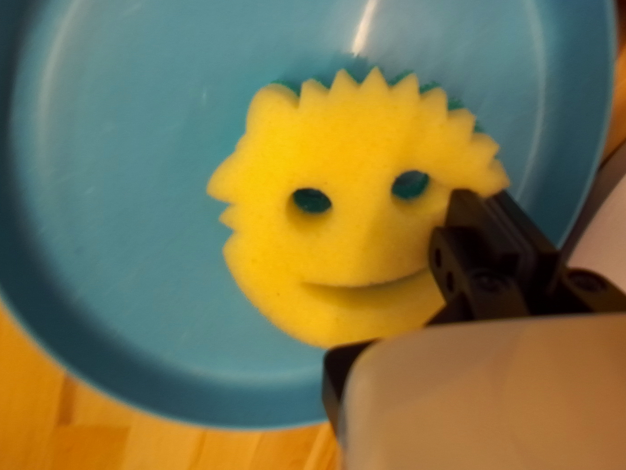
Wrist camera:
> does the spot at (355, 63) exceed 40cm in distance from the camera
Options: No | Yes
No
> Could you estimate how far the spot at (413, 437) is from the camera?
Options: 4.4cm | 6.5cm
6.5cm
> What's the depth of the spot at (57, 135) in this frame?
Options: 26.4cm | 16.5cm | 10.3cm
16.5cm
